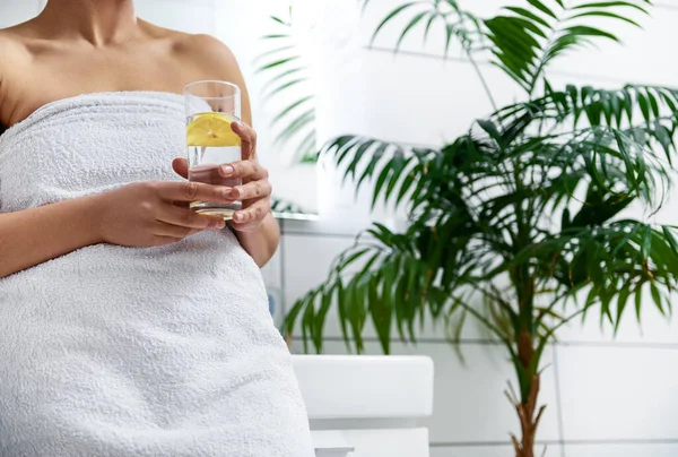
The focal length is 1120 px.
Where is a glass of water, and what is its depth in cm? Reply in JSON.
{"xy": [213, 138], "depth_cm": 118.7}
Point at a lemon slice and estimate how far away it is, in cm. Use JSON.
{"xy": [211, 131], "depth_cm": 119.0}
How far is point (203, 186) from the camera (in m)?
1.168
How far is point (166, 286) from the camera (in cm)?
124.2
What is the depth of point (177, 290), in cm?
124.4
